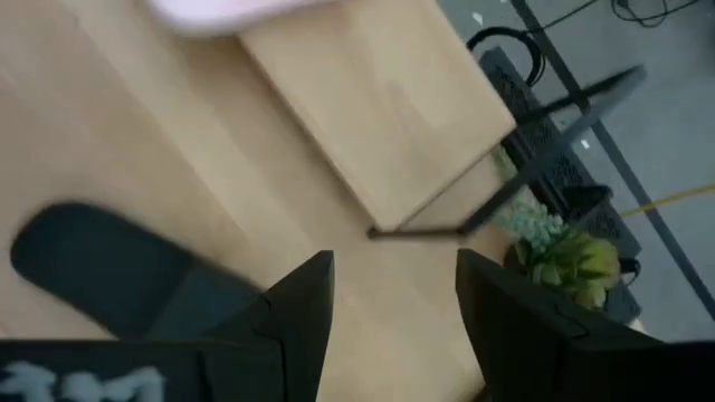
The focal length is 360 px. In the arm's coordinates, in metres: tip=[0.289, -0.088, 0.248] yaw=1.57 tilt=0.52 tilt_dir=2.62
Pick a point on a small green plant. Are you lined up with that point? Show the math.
Small green plant: at (559, 251)
Going straight down, the gripper lands at: (297, 244)
Gap right in the image ~ 0.253 m
Gap up in the image ~ -0.008 m
Image right, in the arm's axes = (cos(yaw), sin(yaw)) = (cos(1.57), sin(1.57)) = (0.001, 1.000)
Image up, in the arm's axes = (-sin(yaw), cos(yaw)) = (-1.000, 0.001)
Move = gap right * image right + gap up * image up = 0.253 * (0.001, 1.000) + (-0.008) * (-1.000, 0.001) = (0.008, 0.253) m
Target = tip + move = (0.289, -0.088) + (0.008, 0.253) = (0.297, 0.165) m
Length of the move = sqrt(0.008**2 + 0.253**2) = 0.253 m
Lined up (within 0.02 m)? 0.253 >= 0.02, so no
